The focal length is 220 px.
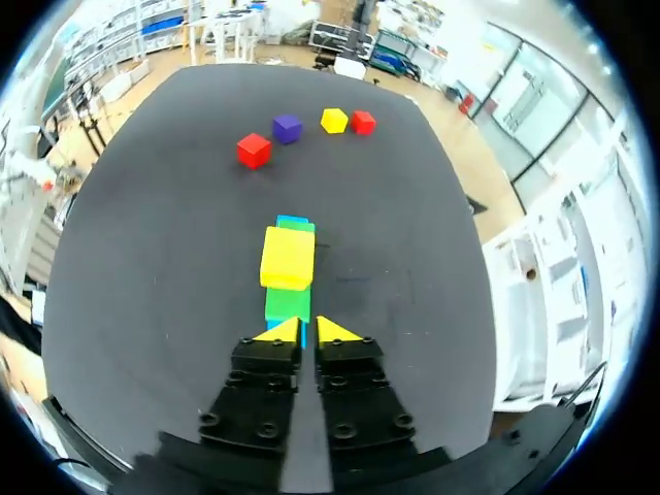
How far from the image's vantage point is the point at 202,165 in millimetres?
244

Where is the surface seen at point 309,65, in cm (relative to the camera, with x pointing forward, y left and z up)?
(220.0, 8.4, 230.7)

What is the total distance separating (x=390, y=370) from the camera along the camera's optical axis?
0.187 meters

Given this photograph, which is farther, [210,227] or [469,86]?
[469,86]

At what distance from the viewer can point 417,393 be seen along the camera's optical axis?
7.02 inches

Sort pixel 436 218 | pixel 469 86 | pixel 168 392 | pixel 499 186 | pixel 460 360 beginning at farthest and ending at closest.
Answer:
pixel 469 86 → pixel 499 186 → pixel 436 218 → pixel 460 360 → pixel 168 392

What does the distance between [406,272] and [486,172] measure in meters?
2.793

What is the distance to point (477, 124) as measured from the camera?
2775mm

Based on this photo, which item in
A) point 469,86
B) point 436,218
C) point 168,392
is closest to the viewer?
point 168,392

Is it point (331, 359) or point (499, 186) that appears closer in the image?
point (331, 359)

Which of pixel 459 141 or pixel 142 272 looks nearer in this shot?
pixel 142 272

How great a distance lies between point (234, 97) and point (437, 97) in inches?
160.48

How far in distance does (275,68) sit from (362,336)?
58.7 cm

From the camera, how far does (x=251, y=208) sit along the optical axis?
232 mm

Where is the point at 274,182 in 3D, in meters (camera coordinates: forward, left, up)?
(0.255, 0.050, 0.070)

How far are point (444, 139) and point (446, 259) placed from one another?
97.83 inches

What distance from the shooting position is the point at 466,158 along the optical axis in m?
1.975

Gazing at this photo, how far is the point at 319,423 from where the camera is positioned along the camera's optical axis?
15.1cm

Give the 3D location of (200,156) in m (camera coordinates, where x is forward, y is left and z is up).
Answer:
(0.249, 0.156, 0.113)

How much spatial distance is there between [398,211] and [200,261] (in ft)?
0.812

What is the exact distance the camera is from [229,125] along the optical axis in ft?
0.939

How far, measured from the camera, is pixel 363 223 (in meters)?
0.257

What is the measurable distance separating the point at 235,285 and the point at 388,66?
13.276 ft
